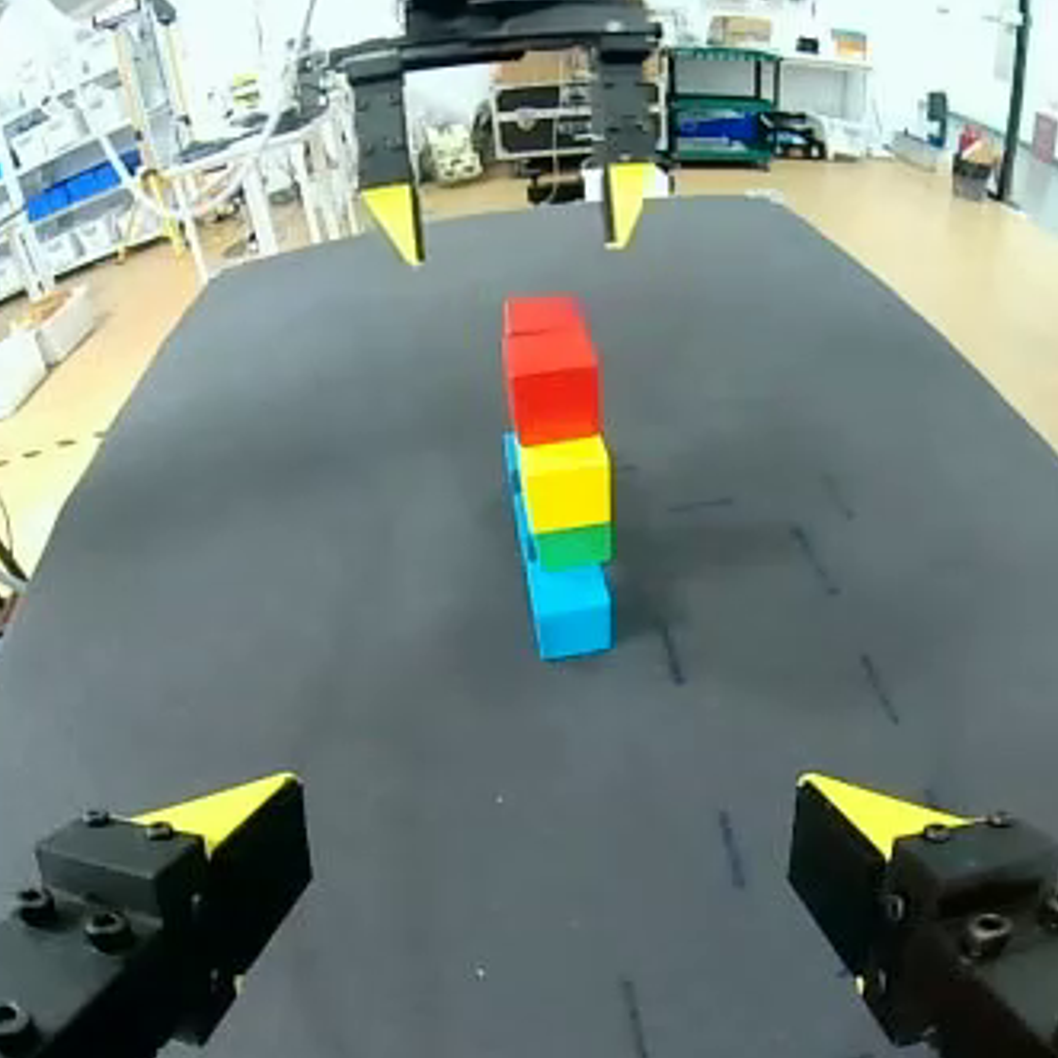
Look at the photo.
Prompt: Ignore everything else; how wide is the yellow cube near (564, 474)? Roughly is fine.
Response: About 1 inch across.

Prompt: Camera distance of the red cube near (548, 365)? Roughly is fine.
Response: It's 9 inches away.

Prompt: narrower than 0.7 inches, the red cube near (548, 365)?
Response: no

